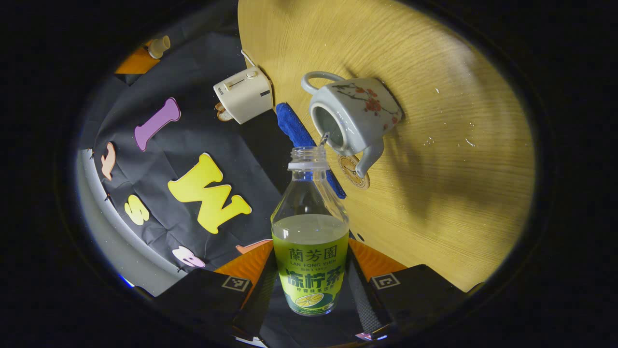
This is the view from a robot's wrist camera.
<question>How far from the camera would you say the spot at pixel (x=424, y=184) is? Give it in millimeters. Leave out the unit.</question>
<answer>133</answer>
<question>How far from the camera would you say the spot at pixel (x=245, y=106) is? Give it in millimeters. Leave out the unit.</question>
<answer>385</answer>
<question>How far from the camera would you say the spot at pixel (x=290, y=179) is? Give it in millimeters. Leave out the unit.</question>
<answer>638</answer>
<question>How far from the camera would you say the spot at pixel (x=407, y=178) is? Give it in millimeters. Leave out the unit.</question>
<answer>155</answer>
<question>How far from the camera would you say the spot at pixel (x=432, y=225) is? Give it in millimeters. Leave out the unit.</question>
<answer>143</answer>
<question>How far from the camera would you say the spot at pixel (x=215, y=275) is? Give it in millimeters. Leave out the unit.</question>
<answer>60</answer>
